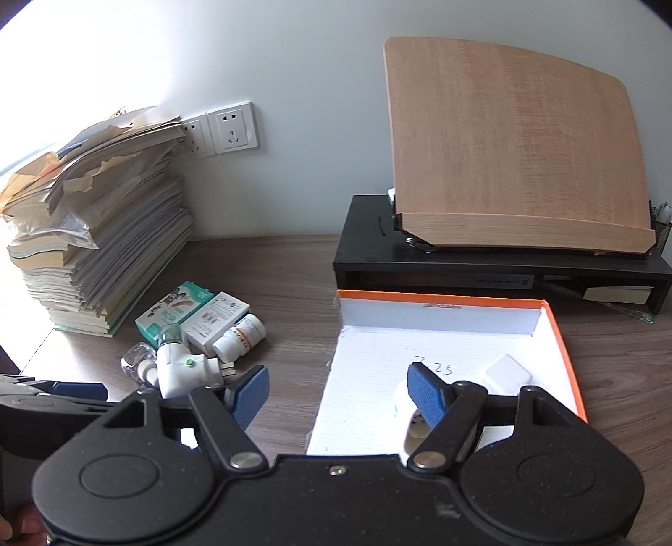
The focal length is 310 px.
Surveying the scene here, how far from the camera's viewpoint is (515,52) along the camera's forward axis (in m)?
0.270

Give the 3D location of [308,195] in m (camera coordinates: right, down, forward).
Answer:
(-0.049, -0.169, 0.519)

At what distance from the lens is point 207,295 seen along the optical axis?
390 millimetres

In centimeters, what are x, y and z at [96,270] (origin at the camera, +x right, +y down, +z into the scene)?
(-34.2, -3.3, 34.8)

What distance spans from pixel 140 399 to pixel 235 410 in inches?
1.22

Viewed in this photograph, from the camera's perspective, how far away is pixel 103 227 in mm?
366

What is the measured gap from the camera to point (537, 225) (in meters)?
0.295

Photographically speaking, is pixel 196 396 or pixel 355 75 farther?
pixel 355 75

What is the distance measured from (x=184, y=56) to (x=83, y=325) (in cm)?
49.5

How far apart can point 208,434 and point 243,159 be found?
52.6 cm

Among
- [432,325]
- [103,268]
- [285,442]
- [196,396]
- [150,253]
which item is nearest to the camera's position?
[196,396]

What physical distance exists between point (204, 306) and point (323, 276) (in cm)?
17.2

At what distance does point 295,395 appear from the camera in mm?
297

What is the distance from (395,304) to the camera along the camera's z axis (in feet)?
1.074

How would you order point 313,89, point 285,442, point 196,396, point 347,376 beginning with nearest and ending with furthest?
1. point 196,396
2. point 285,442
3. point 347,376
4. point 313,89

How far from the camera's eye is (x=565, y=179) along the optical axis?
29.2 centimetres

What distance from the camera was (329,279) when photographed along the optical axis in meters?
0.442

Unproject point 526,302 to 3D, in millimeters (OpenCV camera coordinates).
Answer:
(201, 9, 289)

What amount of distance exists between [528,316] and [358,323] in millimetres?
194

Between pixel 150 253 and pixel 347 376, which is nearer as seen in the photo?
pixel 347 376

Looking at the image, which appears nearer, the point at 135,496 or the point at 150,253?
the point at 135,496

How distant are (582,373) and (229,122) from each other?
0.619 metres

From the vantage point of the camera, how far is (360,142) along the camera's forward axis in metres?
0.449
